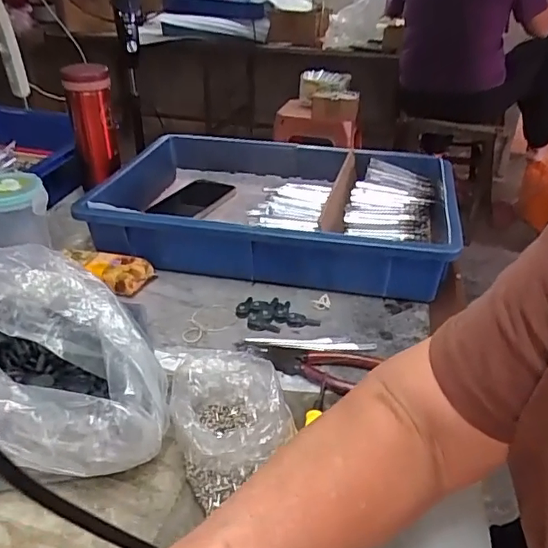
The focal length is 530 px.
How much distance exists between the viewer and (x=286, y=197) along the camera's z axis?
2.326ft

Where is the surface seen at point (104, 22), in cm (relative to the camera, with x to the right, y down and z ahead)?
(-58.1, -86.0, 182.3)

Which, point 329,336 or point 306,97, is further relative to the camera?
point 306,97

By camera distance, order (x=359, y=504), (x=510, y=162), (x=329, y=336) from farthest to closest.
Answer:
(x=510, y=162) → (x=329, y=336) → (x=359, y=504)

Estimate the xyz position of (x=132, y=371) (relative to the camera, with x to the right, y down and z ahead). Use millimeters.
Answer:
(-107, 74, 399)

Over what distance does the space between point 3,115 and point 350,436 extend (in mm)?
864

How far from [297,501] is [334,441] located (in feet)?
0.122

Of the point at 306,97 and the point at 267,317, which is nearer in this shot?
the point at 267,317

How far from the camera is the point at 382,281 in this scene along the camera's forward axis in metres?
0.545

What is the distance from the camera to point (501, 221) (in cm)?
185.2

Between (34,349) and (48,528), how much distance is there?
15.3 cm

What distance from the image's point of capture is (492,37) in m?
1.395

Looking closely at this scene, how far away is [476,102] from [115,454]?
1410mm

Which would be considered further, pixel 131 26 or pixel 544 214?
pixel 131 26

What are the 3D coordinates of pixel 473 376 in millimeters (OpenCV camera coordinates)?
(100, 51, 263)

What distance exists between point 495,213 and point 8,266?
5.836ft

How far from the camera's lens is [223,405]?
42.3 cm

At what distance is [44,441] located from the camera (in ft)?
1.135

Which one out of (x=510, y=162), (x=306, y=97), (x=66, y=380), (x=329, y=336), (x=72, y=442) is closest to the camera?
(x=72, y=442)

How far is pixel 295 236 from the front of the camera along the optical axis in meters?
0.544

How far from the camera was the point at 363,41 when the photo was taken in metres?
1.694

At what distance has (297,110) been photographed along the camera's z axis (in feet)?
5.469

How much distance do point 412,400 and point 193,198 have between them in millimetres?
561
